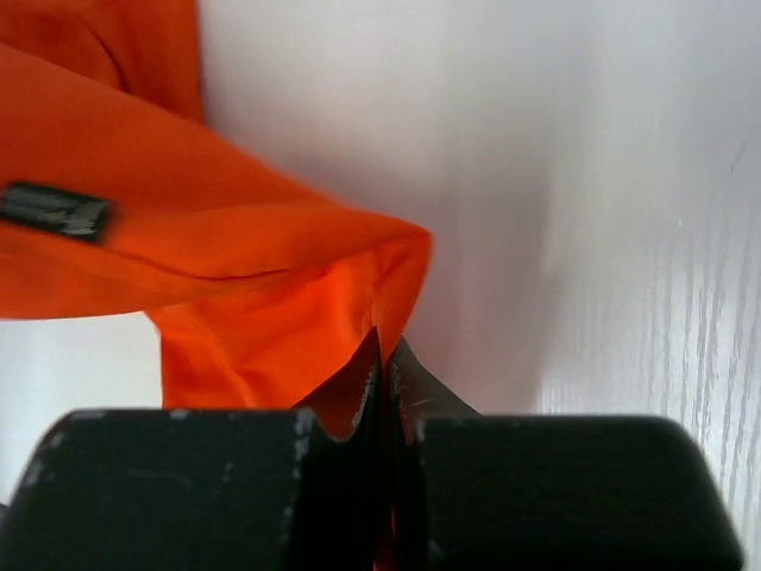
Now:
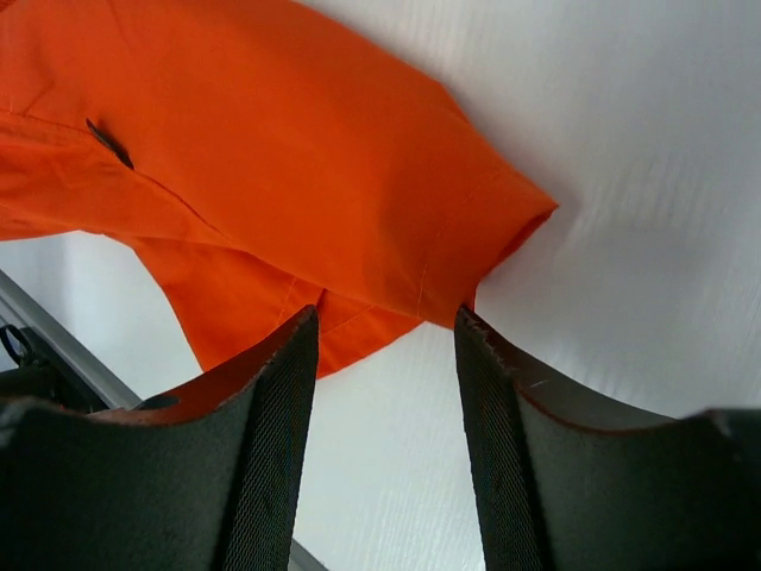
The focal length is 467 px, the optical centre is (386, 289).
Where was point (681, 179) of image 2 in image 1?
[479, 257]
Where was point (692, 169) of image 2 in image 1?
[483, 251]
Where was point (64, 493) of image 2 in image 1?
on the gripper
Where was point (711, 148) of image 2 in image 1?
[489, 237]
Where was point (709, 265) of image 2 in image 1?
[506, 308]
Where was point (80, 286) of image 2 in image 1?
[2, 422]
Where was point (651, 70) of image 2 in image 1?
[446, 194]
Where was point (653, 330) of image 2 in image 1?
[486, 355]
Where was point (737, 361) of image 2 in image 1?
[535, 364]
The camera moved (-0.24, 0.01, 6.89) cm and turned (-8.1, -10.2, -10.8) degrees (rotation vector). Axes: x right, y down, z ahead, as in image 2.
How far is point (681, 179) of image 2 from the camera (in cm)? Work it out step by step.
Same point in image 1: (479, 257)
Lens distortion: small
Corrected for the turn = (479, 257) rotated by (8.1, 10.2, 10.8) degrees = (583, 214)
Disparity in x = 583 - 681 = -98 px
Pixels from centre = 583 - 386 = 197 px
Depth = (focal length × move right - pixels from centre × move ahead) / disparity = (467 × (-0.24) - 197 × 6.89) / (-98) = (-112.08 - 1357.33) / (-98) = -1469.41 / (-98) = 15.0 cm
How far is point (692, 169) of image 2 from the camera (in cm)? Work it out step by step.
Same point in image 1: (483, 251)
Lens distortion: small
Corrected for the turn = (483, 251) rotated by (8.1, 10.2, 10.8) degrees = (589, 208)
Disparity in x = 589 - 692 = -103 px
Pixels from centre = 589 - 386 = 203 px
Depth = (focal length × move right - pixels from centre × move ahead) / disparity = (467 × (-0.24) - 203 × 6.89) / (-103) = (-112.08 - 1398.67) / (-103) = -1510.75 / (-103) = 14.7 cm
